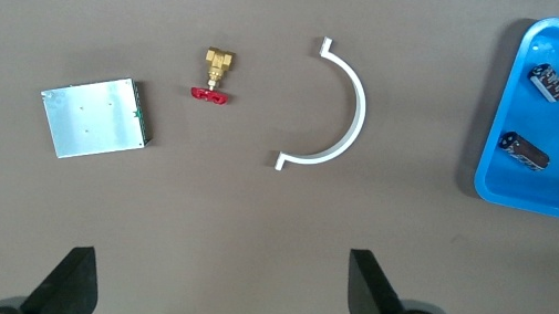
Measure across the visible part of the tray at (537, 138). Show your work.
True span: about 26.6 cm
Edge pixels: (537, 22), (537, 211)
Span in pixels = 211 - 22 = 189 px
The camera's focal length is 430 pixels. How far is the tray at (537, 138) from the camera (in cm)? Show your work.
Distance from the camera = focal length * true span / span in pixels = 430 * 26.6 / 189 = 60.5 cm
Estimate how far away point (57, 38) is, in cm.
61.1
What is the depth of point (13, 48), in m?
0.616
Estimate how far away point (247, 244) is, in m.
0.666
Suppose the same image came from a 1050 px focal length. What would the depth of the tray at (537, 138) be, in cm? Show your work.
Distance from the camera = focal length * true span / span in pixels = 1050 * 26.6 / 189 = 147.8 cm
